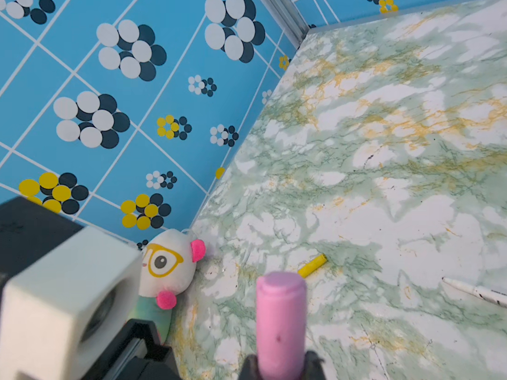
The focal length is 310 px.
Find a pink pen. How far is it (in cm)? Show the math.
Location: (281, 291)
Opposite edges: (260, 375), (300, 375)
Span in pixels = 300 - 260 = 40 px
Physical span ≈ 1.0 cm
Depth = focal length · physical span / span in pixels = 310 · 1.0 / 40 = 7.8 cm
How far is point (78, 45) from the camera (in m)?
0.51
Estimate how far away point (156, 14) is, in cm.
56.7
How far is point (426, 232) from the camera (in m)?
0.33
